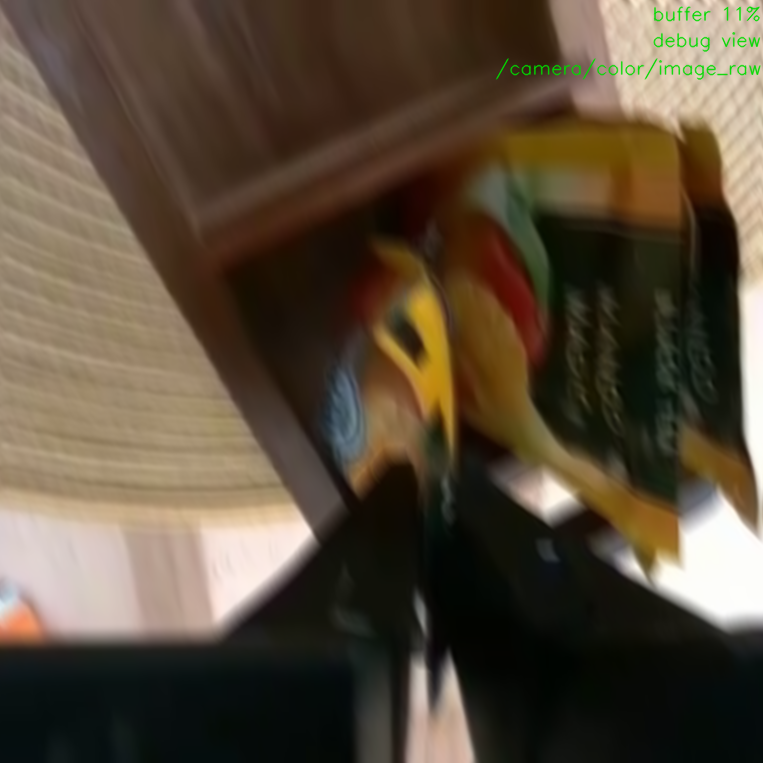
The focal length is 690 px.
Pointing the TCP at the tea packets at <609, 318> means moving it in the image up.
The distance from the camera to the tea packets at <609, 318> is eleven centimetres.
